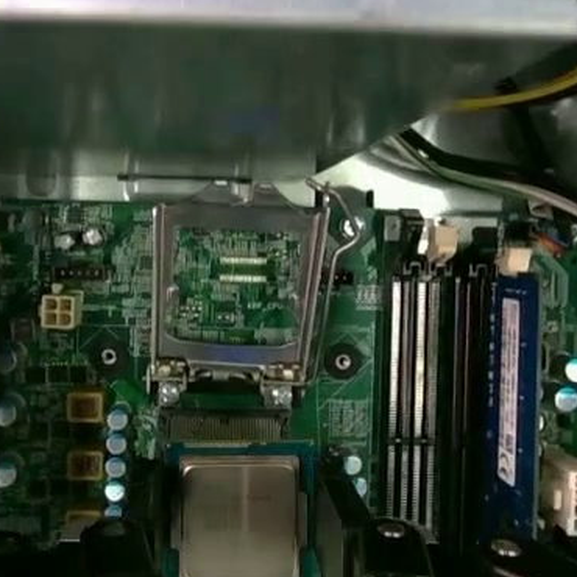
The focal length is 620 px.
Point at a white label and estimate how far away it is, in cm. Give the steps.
Pixel: (510, 306)
Edges: (506, 482), (511, 300)
Span in pixels = sqrt((511 - 506)**2 + (482 - 300)**2) = 182 px
True span ~ 5.4 cm
Depth = focal length * true span / span in pixels = 620 * 5.4 / 182 = 18.4 cm
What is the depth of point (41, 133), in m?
0.12
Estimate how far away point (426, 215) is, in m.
0.21
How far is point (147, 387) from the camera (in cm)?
19.8
